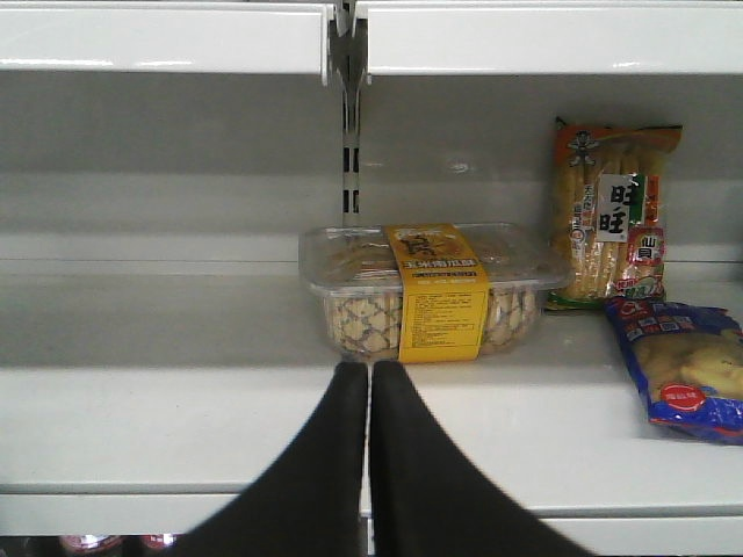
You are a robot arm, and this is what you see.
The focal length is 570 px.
Input: how far do I still have to push forward to be even with the yellow label near [445, 277]
1. 68.4 cm 2. 48.1 cm 3. 33.8 cm
Output: 3. 33.8 cm
Input: Estimate the left/right move needed to align the gripper with the yellow label near [445, 277].
1. left by 6.4 cm 2. right by 6.4 cm
Output: 2. right by 6.4 cm
